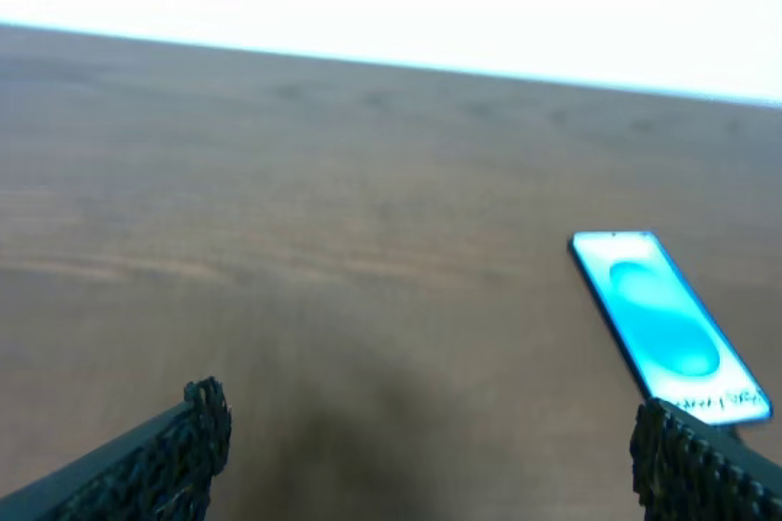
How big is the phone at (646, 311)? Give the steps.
Actual size ~ 16.1 cm
Edge pixels: (591, 231), (725, 423)
Apparent size = sqrt((725 - 591)**2 + (423 - 231)**2) = 234 px
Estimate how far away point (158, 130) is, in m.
0.393
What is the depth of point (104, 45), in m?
0.484
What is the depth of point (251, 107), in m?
0.440
